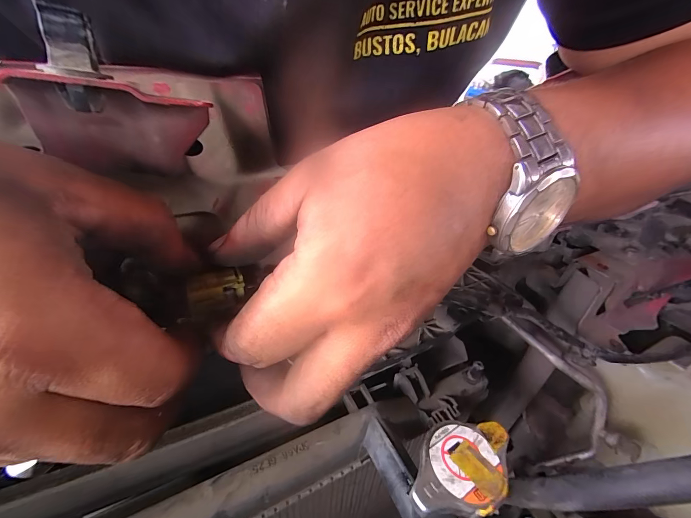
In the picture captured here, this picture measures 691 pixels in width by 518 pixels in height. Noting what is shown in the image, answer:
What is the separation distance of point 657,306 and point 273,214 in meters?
0.448

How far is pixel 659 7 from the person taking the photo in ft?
0.553

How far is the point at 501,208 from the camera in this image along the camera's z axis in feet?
0.378

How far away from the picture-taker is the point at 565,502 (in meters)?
0.217

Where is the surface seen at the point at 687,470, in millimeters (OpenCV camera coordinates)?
(198, 122, 177)

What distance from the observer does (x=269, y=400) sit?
0.119 metres

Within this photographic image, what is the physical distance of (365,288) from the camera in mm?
92

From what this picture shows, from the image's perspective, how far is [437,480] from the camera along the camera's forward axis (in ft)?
0.502

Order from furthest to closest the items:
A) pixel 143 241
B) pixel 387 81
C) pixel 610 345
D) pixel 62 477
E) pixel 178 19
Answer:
pixel 610 345 > pixel 62 477 > pixel 387 81 > pixel 178 19 > pixel 143 241

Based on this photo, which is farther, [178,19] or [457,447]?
[457,447]

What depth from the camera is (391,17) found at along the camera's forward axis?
168mm

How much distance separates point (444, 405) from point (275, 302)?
0.862ft

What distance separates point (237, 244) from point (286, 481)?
0.641 ft

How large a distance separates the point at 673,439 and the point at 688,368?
0.072 meters

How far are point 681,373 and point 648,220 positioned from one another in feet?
0.512

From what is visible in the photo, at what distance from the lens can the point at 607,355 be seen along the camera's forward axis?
29.8 centimetres

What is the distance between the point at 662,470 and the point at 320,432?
21.9 centimetres

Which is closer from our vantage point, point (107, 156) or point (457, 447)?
point (107, 156)

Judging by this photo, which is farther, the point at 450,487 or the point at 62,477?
the point at 62,477

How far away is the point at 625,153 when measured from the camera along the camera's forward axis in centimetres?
12.9

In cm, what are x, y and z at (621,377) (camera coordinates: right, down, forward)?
(29.8, 12.7, 33.0)

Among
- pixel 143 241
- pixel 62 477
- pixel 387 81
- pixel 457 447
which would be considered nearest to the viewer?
pixel 143 241

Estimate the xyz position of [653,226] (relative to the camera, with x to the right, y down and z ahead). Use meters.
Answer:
(0.323, -0.034, 0.322)
